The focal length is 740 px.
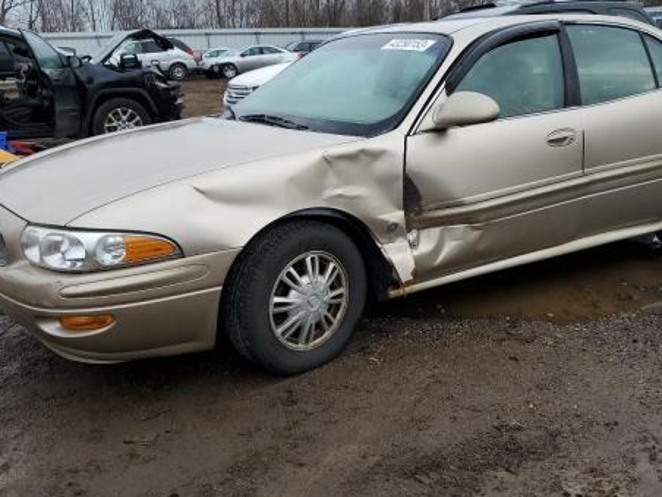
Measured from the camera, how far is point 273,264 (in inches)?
123

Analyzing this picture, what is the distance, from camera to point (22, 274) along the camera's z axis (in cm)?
298

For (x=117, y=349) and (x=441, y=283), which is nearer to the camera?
(x=117, y=349)

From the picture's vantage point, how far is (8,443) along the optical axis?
119 inches

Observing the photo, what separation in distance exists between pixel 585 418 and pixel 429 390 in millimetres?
652

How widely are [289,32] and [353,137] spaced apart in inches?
1730

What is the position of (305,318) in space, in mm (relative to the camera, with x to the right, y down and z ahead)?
(-113, 313, 3299)

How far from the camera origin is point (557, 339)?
3651 mm

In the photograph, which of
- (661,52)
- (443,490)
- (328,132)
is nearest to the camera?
(443,490)

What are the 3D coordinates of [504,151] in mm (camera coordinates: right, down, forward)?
(877, -488, 3677)

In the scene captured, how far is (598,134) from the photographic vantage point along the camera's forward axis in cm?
399

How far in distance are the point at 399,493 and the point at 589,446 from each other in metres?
0.77

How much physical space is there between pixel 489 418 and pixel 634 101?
2.27 meters

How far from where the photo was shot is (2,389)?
348 centimetres

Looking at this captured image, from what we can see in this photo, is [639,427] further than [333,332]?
No

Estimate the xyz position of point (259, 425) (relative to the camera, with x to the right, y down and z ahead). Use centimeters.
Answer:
(-29, 72, 300)

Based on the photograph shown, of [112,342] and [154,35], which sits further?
[154,35]

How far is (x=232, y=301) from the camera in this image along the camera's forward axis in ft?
10.2

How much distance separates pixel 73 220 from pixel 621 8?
6739 millimetres

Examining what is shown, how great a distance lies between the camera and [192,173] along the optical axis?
10.1 feet

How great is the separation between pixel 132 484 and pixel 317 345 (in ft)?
3.40

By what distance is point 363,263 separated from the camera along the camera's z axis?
3519 millimetres

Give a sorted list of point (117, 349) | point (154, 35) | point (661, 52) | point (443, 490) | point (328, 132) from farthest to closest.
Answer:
1. point (154, 35)
2. point (661, 52)
3. point (328, 132)
4. point (117, 349)
5. point (443, 490)
